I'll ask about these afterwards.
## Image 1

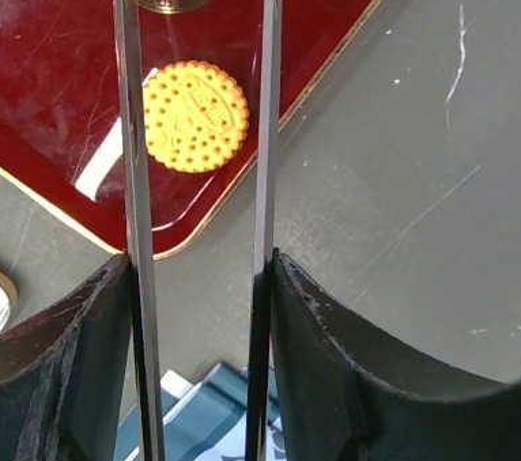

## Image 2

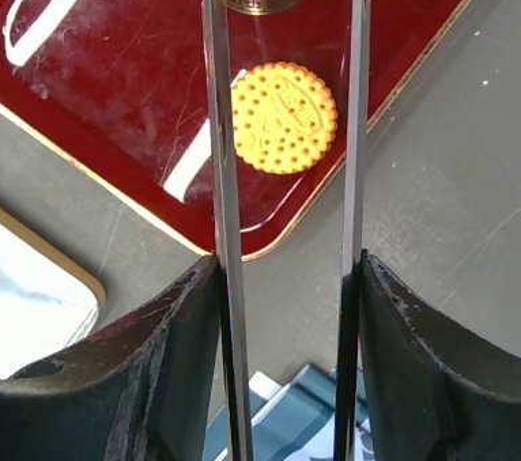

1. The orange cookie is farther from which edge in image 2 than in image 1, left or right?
Left
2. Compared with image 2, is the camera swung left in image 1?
No
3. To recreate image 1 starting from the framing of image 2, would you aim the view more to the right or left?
Right
